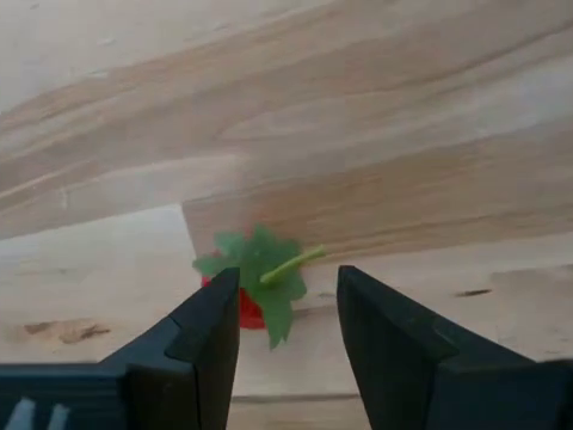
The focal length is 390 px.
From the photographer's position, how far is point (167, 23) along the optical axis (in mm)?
130

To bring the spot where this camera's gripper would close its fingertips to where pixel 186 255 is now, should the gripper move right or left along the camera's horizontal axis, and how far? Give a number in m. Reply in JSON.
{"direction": "left", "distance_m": 0.043}

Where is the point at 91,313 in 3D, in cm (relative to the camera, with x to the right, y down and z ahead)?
(-9.1, 4.6, 17.4)

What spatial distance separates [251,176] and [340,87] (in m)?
0.042

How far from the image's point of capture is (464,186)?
0.127m

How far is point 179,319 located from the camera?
0.233 feet

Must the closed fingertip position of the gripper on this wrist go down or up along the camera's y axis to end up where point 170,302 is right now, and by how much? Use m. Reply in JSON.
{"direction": "down", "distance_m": 0.018}

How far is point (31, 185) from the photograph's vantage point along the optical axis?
161 mm

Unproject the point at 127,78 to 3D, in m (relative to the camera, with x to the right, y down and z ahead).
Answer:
(-0.059, -0.050, 0.138)

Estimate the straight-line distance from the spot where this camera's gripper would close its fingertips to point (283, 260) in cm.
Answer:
3.6

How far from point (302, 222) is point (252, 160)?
0.029 metres

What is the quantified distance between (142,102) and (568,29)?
0.133m

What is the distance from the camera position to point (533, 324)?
13.5cm

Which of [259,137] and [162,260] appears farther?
[162,260]

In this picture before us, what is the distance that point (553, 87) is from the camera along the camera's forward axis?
0.377ft

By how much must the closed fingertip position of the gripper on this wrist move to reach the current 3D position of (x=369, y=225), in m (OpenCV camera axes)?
(0.026, -0.016, 0.027)

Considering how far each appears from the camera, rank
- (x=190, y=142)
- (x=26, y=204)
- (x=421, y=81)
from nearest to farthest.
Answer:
(x=421, y=81) → (x=190, y=142) → (x=26, y=204)

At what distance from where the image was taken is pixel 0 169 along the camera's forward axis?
0.161 meters

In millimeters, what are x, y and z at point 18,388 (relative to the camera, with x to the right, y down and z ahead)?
(-25, 16, 33)

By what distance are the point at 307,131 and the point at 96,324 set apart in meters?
0.132

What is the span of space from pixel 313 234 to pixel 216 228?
0.037 metres

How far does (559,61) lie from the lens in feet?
0.371

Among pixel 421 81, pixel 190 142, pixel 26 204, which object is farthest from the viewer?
pixel 26 204

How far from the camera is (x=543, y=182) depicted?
0.122 metres

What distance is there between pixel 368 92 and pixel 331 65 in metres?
0.015

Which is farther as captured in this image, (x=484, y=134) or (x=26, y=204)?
(x=26, y=204)
